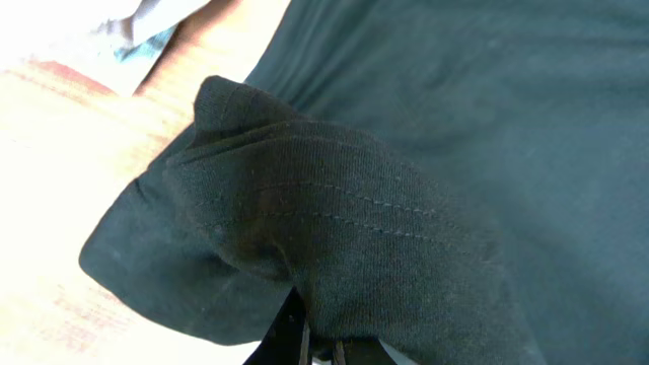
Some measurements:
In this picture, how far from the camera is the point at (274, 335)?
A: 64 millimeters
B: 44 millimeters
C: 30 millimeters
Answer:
A: 64 millimeters
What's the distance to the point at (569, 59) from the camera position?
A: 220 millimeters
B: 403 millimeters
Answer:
A: 220 millimeters
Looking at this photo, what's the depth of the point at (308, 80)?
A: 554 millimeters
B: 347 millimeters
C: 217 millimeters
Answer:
C: 217 millimeters
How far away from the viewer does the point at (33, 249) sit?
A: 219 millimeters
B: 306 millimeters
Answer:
A: 219 millimeters
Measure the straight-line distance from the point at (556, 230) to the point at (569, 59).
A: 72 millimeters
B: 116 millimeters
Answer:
B: 116 millimeters
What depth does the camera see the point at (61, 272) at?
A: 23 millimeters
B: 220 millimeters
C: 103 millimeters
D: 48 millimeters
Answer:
B: 220 millimeters
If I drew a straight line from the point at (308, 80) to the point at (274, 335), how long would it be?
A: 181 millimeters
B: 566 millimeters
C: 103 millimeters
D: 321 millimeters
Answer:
A: 181 millimeters
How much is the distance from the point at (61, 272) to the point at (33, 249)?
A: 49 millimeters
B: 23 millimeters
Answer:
B: 23 millimeters
